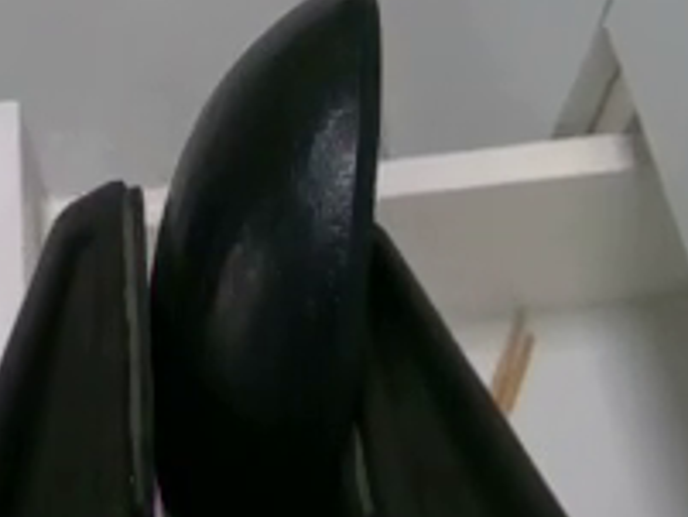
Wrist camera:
Seen from the camera, which is farther off, point (463, 200) or point (648, 419)?
point (648, 419)
How far back from the lens is point (583, 306)?
about 0.575 m
Is point (542, 320) or is point (665, 166) the farther one from the camera?
point (542, 320)
How far apart, point to point, are point (665, 166) and point (648, 419)?
about 0.206 m
What's the depth to point (169, 11)?
about 1.166 m
